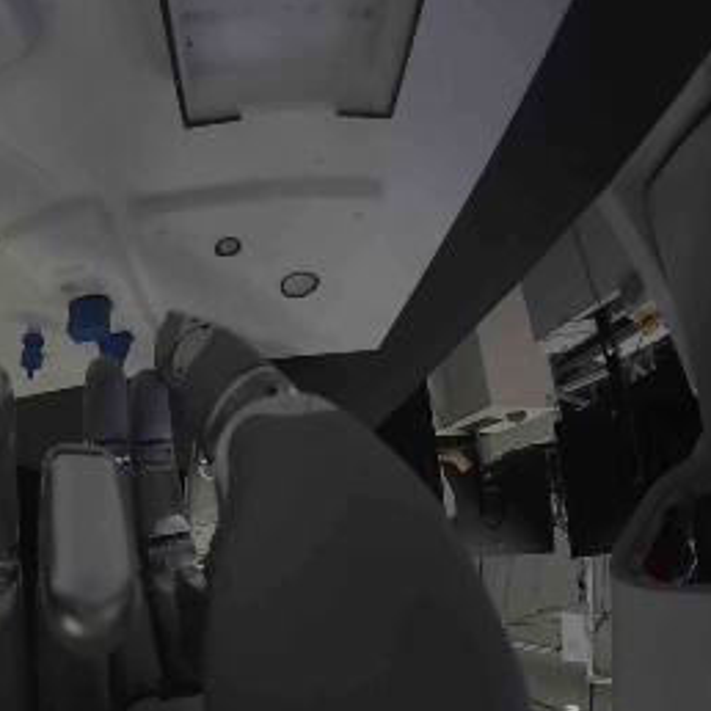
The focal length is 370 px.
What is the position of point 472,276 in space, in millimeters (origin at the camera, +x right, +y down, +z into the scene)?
(84, -46, 267)

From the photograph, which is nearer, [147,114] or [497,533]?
[147,114]

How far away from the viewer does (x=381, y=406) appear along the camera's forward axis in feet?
1.651

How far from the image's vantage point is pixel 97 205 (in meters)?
0.133

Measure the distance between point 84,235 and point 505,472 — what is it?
1.880m

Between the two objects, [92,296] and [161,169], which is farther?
[92,296]

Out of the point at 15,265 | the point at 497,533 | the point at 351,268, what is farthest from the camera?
the point at 497,533

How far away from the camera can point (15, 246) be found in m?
0.122

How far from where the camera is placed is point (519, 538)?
1573 millimetres

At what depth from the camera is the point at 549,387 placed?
1.658 metres

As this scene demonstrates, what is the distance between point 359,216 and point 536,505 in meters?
1.681

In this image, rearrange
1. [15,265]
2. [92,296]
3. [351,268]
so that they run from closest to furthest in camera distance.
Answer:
[15,265] → [92,296] → [351,268]

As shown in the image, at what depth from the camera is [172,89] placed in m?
0.110

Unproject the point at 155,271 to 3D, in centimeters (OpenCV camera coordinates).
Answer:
(-10.0, -4.0, 17.4)

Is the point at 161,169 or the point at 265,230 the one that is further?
the point at 265,230

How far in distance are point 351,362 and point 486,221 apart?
0.587 ft

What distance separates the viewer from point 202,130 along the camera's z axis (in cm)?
12.8

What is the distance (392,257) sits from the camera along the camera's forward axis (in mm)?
227

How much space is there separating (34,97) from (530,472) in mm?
1849

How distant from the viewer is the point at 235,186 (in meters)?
0.154

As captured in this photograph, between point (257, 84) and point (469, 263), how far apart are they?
0.180 metres

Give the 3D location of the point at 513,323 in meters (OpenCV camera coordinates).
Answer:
(0.729, -0.138, 1.705)

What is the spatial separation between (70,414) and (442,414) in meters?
1.758
